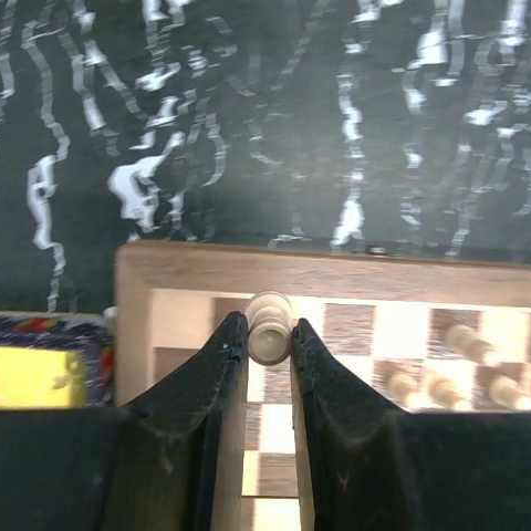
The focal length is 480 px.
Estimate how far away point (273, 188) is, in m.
0.278
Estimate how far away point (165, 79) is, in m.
0.265
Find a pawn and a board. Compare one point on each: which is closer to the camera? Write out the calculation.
Pawn: at (267, 312), depth ≈ 14.6 cm
Board: at (381, 304), depth ≈ 26.7 cm
Comparison: 14.6 < 26.7
Closer to the camera: pawn
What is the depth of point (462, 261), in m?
0.279
